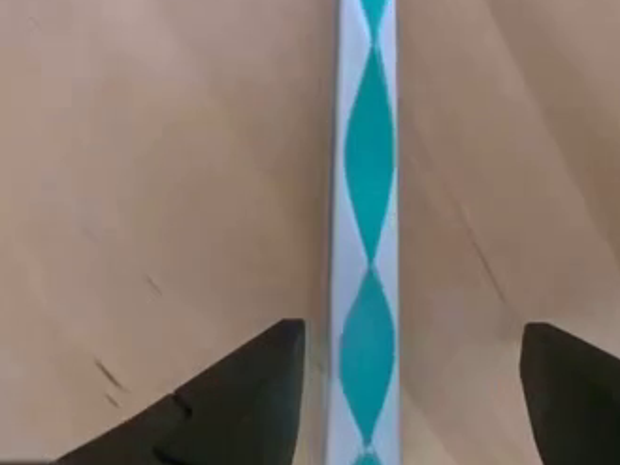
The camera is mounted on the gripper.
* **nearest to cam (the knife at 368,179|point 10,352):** knife at 368,179
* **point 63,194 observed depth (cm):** 11.3
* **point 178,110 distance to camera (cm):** 10.5
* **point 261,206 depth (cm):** 10.8
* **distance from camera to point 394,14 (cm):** 9.5
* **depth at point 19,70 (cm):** 10.7
